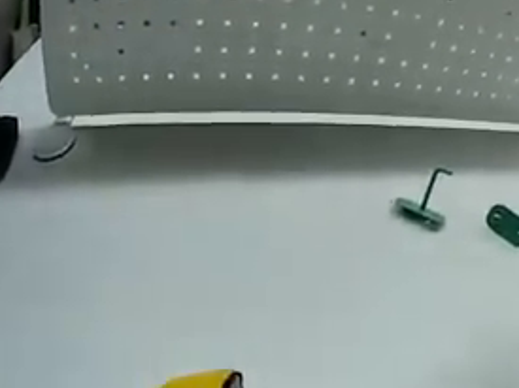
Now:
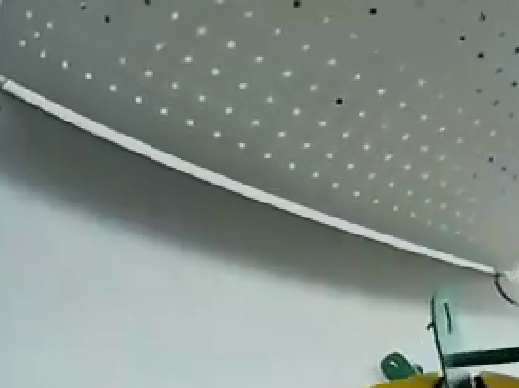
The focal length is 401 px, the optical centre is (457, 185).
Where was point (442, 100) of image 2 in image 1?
[451, 0]
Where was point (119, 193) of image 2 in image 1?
[207, 179]
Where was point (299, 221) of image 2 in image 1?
[370, 149]
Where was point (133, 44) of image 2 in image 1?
[174, 58]
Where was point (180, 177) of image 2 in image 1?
[255, 150]
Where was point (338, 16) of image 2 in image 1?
out of view
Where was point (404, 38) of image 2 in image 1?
out of view
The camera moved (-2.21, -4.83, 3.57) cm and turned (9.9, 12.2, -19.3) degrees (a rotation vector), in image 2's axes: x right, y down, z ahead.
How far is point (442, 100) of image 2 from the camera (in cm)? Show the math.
Match in image 1: (451, 0)
Lens distortion: too large to triangulate
Estimated depth ≈ 35.8 cm
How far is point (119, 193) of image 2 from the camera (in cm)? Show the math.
Match in image 1: (207, 179)
Lens distortion: too large to triangulate
Estimated depth ≈ 22.6 cm
